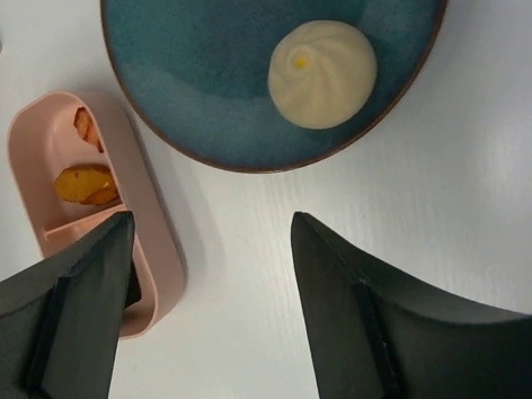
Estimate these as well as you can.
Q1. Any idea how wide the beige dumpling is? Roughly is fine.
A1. Looks like 2 inches.

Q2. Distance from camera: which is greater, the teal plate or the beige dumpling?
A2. That's the teal plate.

